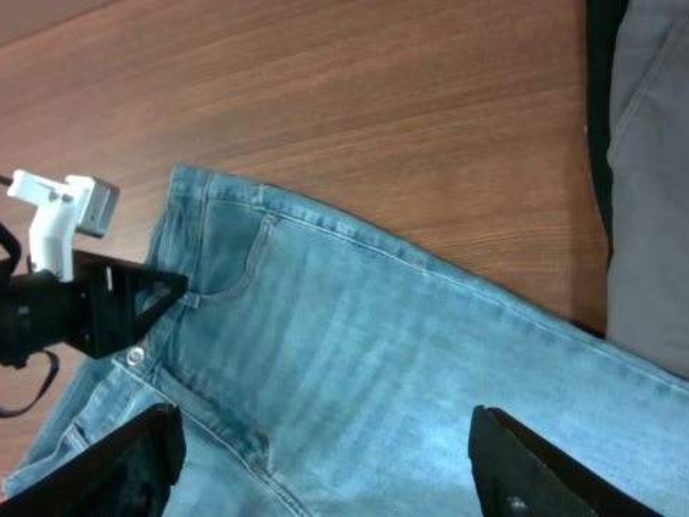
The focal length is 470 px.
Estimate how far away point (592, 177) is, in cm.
35.5
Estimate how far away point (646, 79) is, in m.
0.328
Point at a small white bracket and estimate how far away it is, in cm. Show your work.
Position in the image: (59, 217)
Edges: (38, 271), (69, 175)
Size in the image = sqrt((69 - 38)^2 + (271 - 175)^2) = 101 px
Real size ≈ 7.1 cm
Distance from the camera = focal length * real size / size in the image = 470 * 7.1 / 101 = 33.0 cm
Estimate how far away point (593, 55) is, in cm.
36.4
